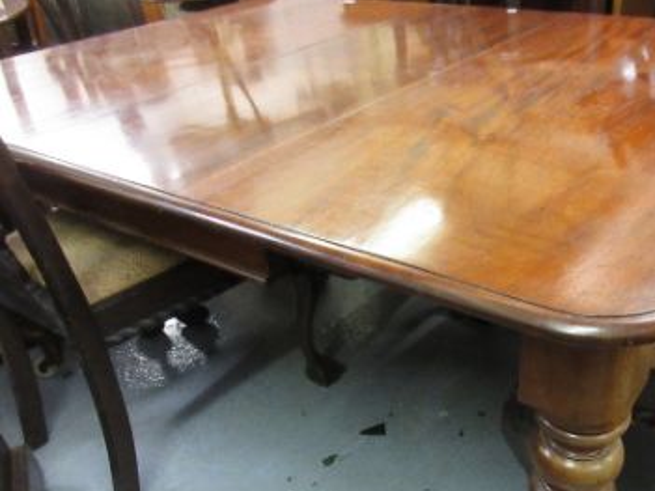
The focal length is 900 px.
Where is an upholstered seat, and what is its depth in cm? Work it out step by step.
Pixel: (99, 256)
Endpoints: (10, 239), (178, 264)
Apparent span = √((178 - 10)² + (264 - 239)²) = 170 px
True span ≈ 39.9 cm
Distance from the camera = focal length · true span / apparent span = 900 · 39.9 / 170 = 211.2 cm
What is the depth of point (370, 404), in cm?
253.2
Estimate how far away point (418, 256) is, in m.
1.421
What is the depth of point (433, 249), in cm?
143.5
